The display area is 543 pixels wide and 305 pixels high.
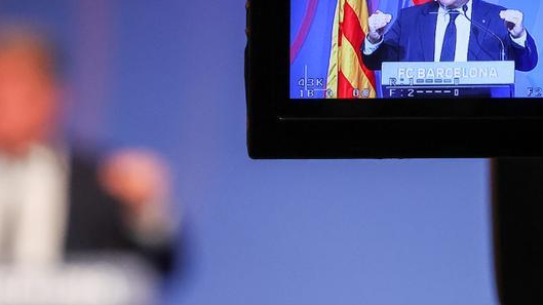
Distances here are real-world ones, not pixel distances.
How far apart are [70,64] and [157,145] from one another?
0.37 metres

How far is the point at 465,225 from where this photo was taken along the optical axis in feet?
28.0

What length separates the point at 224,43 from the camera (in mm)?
8719

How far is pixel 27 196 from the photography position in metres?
8.14

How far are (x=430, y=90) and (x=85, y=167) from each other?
5.56m

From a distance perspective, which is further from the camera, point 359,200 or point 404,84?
point 359,200

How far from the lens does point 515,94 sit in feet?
8.96

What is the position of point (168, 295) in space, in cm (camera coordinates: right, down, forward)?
(-31, 43, 844)

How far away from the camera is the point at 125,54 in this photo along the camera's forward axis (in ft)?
28.4

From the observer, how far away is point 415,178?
855 centimetres

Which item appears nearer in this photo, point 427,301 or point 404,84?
point 404,84

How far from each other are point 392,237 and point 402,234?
0.03 m

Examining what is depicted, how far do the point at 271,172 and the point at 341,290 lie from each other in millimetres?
425

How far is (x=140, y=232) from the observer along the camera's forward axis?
26.4 ft

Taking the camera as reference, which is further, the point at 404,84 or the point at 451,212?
the point at 451,212

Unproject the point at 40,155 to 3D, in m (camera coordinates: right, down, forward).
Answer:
(-0.68, 0.01, 8.23)

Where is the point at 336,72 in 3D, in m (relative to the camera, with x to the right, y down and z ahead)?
(0.06, -0.08, 2.74)

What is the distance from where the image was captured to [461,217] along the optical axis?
8.53 m

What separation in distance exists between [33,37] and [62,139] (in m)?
0.32

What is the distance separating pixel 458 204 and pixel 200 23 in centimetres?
98

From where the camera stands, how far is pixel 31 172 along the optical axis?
26.8 feet
